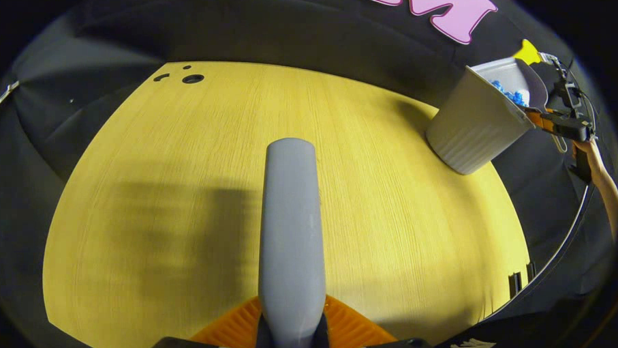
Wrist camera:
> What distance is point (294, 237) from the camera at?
around 10.7 cm
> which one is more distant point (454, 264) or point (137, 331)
point (454, 264)
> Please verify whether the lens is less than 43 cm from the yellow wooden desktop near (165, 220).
yes
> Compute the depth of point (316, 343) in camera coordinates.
around 7.3 cm
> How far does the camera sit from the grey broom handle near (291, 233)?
around 10.9 cm
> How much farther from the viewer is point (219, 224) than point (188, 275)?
around 4.1 cm
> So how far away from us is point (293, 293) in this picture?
around 9.2 cm
